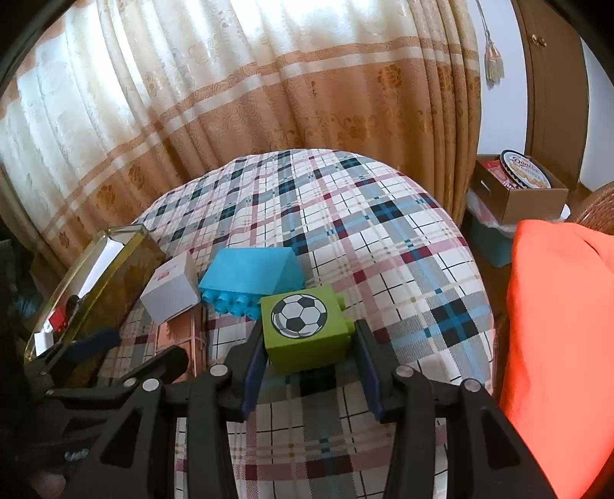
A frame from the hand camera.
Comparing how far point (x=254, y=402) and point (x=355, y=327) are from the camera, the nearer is point (x=254, y=402).
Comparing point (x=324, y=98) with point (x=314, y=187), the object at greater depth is point (x=324, y=98).
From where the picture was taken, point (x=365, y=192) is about 211 mm away.
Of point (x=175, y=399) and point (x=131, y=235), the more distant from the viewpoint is point (x=131, y=235).
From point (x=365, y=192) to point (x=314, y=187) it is 63 mm.
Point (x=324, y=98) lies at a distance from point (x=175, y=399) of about 657 mm.
